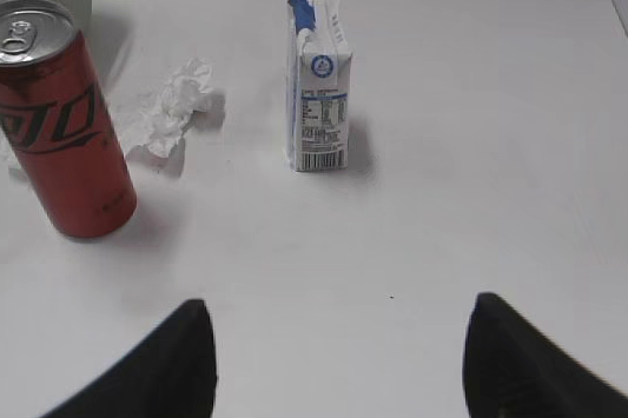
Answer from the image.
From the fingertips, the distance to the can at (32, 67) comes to 23.5 cm.
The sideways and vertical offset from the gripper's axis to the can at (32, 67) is 14.3 cm left and 2.6 cm up.
